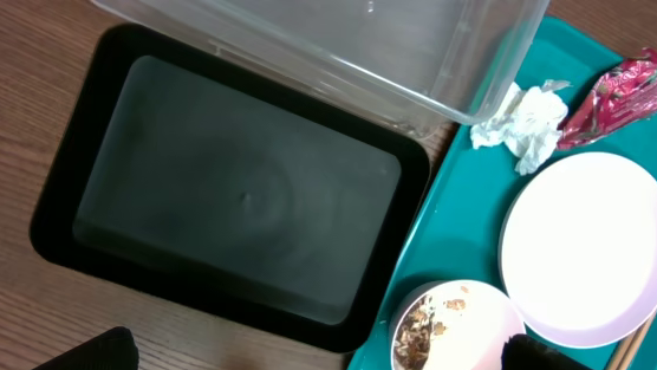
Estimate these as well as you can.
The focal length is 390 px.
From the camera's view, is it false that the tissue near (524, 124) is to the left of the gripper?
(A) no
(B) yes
(B) yes
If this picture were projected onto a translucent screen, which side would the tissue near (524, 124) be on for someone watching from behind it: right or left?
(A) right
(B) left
(B) left
